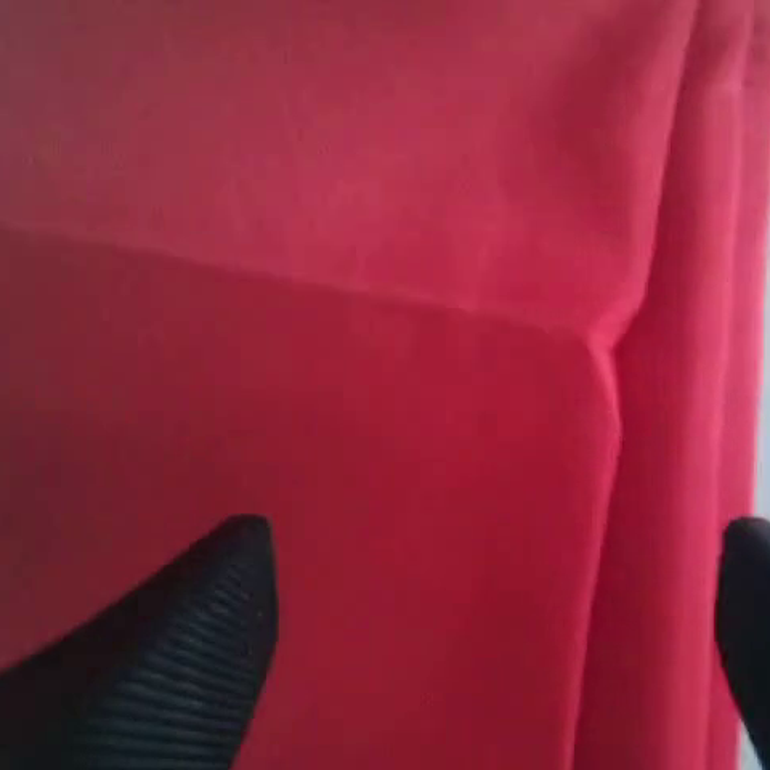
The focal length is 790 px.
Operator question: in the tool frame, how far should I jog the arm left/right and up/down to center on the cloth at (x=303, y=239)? left: 1.7 in, up: 1.4 in
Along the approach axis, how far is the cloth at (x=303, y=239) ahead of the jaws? 3.1 in
